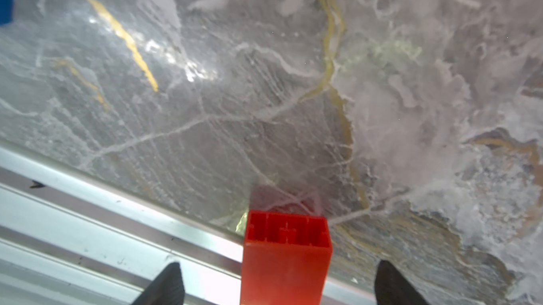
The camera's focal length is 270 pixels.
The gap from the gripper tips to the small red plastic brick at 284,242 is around 12 millimetres.
